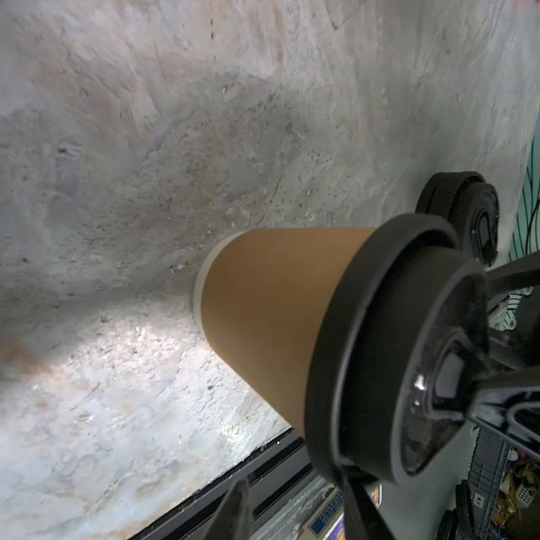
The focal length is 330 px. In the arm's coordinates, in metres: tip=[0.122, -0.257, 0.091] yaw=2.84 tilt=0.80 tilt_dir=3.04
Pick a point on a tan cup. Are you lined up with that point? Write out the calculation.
Tan cup: pixel (270, 275)
Where the gripper would land if it went straight down: (157, 380)
Error right in the picture ≈ 0.023 m
Error up in the picture ≈ 0.050 m
Picture right, in the arm's axes = (cos(yaw), sin(yaw)) = (cos(2.84), sin(2.84)) = (-0.955, 0.297)
Picture up, in the arm's axes = (-sin(yaw), cos(yaw)) = (-0.297, -0.955)
Move = error right × picture right + error up × picture up = 0.023 × (-0.955, 0.297) + 0.050 × (-0.297, -0.955) = (-0.037, -0.041) m
Target = tip + move = (0.122, -0.257) + (-0.037, -0.041) = (0.085, -0.298) m
Length of the move = √((-0.037)² + (-0.041)²) = 0.055 m
Lined up (within 0.02 m)? 0.055 ≥ 0.02, so no
